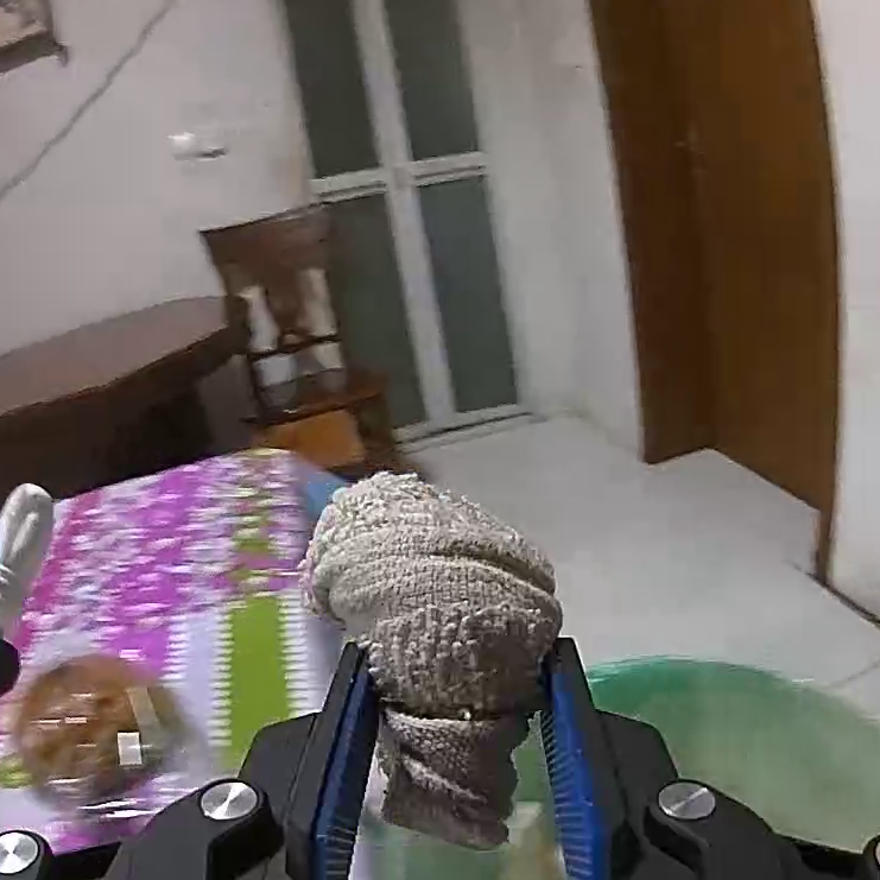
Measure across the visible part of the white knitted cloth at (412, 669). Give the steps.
Real size ≈ 4.7 cm
Edges: (386, 773), (456, 496)
Size in the image = sqrt((456 - 386)^2 + (773 - 496)^2) = 286 px
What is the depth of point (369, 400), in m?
2.641
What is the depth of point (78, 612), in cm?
57.0
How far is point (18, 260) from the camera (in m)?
2.567
